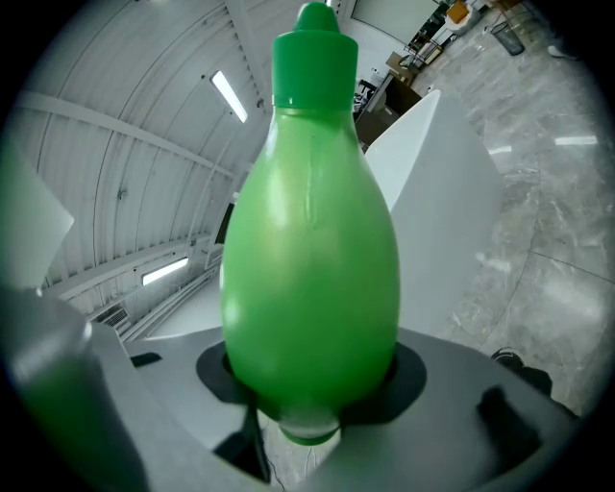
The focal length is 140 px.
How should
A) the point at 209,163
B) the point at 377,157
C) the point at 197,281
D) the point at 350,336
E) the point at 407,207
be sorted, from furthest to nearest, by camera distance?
the point at 197,281, the point at 209,163, the point at 377,157, the point at 407,207, the point at 350,336

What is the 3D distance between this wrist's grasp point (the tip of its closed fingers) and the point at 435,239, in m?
0.515

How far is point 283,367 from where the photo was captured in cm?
5.1

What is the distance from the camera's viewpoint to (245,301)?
52 millimetres

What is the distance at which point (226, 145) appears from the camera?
2.364m

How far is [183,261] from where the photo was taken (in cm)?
242.5

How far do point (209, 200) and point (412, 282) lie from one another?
13.308 feet

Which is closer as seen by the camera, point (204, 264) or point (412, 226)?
point (412, 226)

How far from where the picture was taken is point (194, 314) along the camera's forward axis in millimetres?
2917

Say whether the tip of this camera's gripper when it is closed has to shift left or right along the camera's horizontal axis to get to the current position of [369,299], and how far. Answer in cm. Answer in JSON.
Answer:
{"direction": "right", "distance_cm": 3.0}

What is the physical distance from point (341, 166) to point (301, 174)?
0.056 feet

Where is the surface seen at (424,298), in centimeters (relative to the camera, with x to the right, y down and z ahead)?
(43.5, 19.8, 45.3)

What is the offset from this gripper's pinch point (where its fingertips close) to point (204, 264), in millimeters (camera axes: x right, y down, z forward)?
(-3249, 510, 3779)

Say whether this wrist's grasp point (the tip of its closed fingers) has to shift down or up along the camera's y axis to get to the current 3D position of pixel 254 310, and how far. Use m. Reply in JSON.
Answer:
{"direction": "up", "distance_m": 0.028}

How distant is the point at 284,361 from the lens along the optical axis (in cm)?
5.1

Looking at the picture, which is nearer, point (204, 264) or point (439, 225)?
point (439, 225)

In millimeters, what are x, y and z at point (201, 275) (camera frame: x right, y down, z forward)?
(-3239, 861, 3707)

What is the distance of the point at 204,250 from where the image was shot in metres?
3.674

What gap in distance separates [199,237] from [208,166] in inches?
68.63

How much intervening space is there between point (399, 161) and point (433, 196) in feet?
0.570

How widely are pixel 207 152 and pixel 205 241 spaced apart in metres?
2.407

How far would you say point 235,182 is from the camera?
3.428 metres

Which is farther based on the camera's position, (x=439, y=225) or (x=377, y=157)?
(x=377, y=157)

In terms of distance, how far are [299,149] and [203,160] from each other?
10.046ft

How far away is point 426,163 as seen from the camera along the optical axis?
32.5cm

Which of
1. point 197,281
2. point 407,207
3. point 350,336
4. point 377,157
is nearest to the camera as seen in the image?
point 350,336

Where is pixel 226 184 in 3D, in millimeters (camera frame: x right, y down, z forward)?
(-2174, -1627, 3307)
